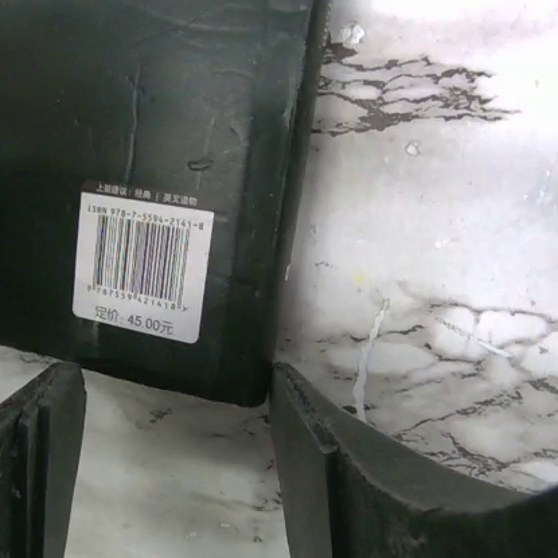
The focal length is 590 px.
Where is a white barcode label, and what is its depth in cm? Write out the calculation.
Location: (143, 238)
Edge pixels: (132, 329), (148, 202)
Span in the image = sqrt((148 - 132)**2 + (329 - 202)**2) = 128 px
Physical span ~ 3.1 cm
Distance from the camera = focal length * physical span / span in the image = 590 * 3.1 / 128 = 14.3 cm
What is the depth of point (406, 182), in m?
0.134
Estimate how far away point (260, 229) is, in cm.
13.1
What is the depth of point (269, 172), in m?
0.128
